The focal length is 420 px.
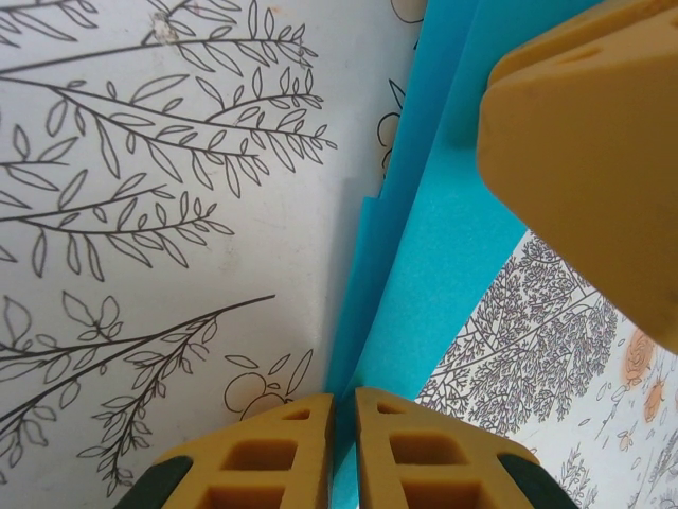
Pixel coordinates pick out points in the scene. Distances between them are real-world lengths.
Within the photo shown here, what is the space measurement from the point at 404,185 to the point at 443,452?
0.051 metres

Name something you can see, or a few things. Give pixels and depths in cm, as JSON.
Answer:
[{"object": "paper", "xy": [445, 244], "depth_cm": 8.4}]

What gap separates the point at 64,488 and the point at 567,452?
16.9 centimetres

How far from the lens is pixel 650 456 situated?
8.36 inches

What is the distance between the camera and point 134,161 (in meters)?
0.067

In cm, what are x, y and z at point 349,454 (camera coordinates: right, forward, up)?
(0.3, 9.3, -4.5)

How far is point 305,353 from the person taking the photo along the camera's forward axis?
0.293ft

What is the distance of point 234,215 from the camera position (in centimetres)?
7.7

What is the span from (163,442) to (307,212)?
5.1 centimetres

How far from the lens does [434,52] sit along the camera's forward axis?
0.085 metres

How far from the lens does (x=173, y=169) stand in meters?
0.070

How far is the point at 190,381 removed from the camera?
7.7 centimetres

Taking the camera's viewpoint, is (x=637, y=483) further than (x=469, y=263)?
Yes

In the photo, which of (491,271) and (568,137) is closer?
(568,137)

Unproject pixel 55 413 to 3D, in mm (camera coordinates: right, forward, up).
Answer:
(-44, 66, -25)

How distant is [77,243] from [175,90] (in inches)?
1.14

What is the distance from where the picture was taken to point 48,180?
0.061 m

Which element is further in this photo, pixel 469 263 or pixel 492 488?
pixel 469 263
